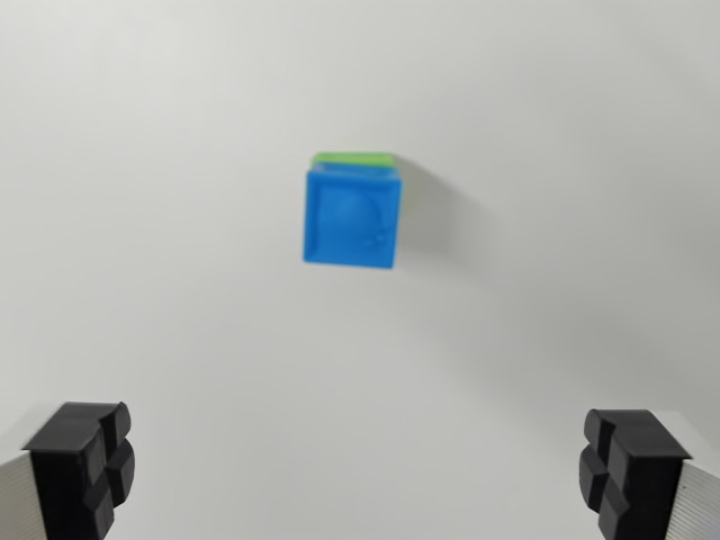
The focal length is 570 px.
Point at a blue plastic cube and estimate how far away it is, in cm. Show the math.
Position in the image: (353, 199)
Endpoints: (306, 211), (398, 218)
Span in pixels = sqrt((398 - 306)^2 + (218 - 211)^2) = 92 px
Actual span: about 5.3 cm
Depth = focal length * actual span / span in pixels = 570 * 5.3 / 92 = 32.8 cm
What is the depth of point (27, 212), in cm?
42.7
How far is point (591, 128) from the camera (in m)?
0.410
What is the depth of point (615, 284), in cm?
44.3
